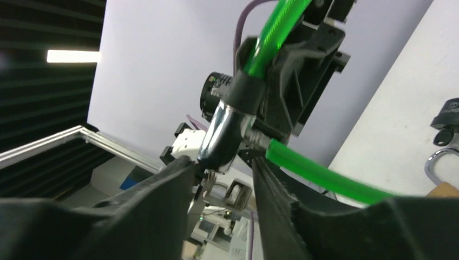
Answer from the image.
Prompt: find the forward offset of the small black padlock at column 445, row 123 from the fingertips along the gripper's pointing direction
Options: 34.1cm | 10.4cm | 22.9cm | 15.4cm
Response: 15.4cm

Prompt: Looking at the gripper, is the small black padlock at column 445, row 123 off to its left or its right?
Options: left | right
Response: right

